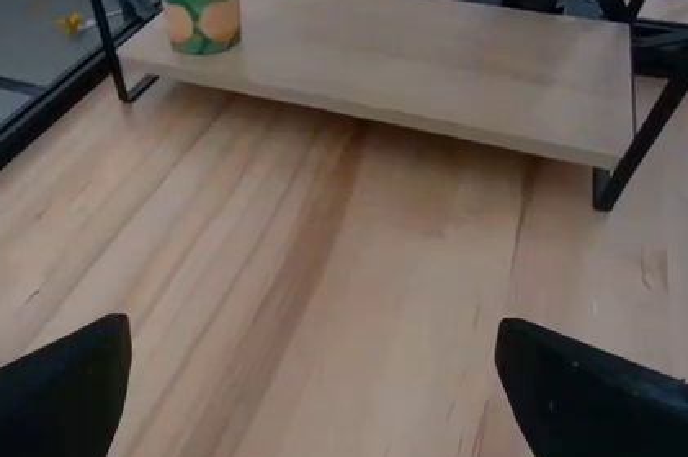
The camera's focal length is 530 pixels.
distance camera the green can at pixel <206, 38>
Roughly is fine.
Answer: Around 43 cm
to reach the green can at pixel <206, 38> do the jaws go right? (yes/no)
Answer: No
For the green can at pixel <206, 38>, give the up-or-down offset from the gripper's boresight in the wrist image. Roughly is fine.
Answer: Up by 8 cm
